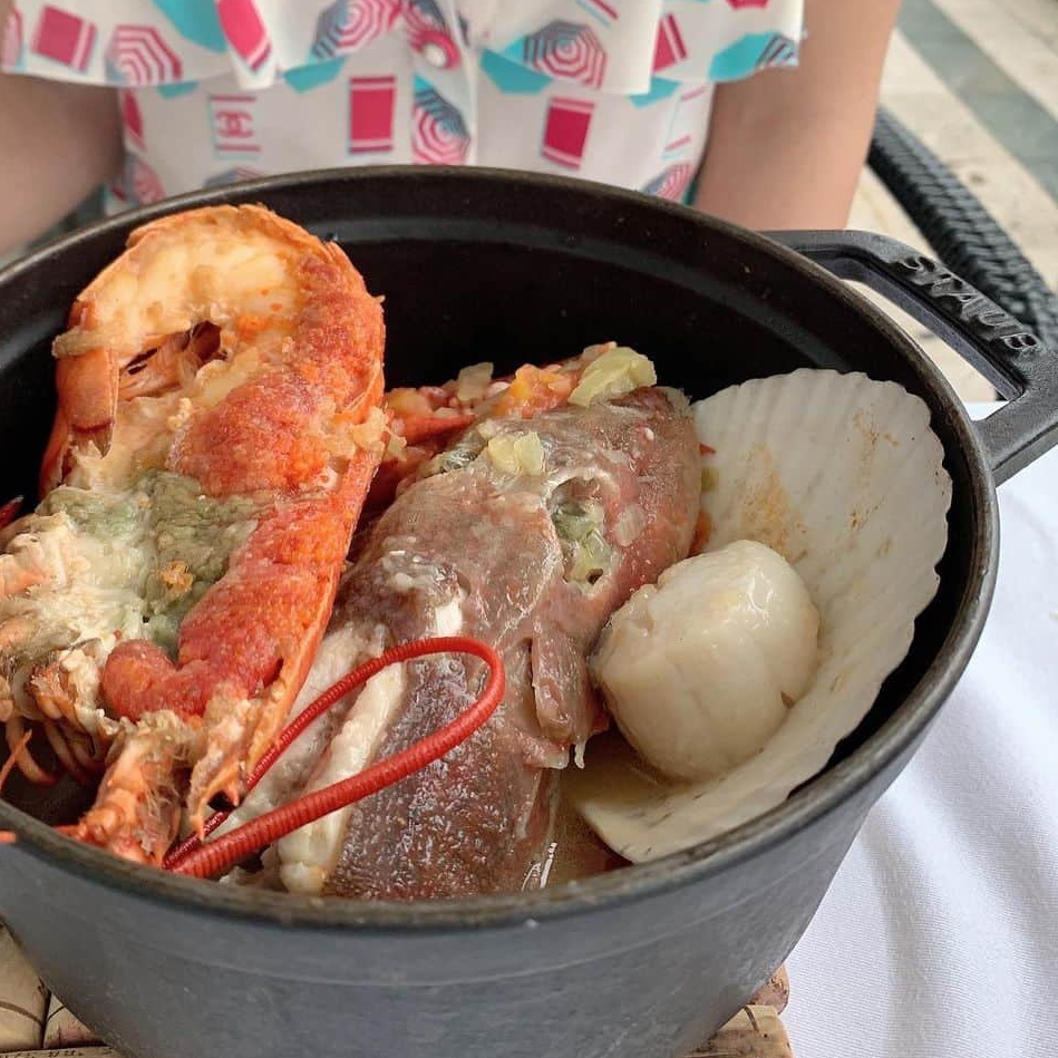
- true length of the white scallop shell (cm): 11
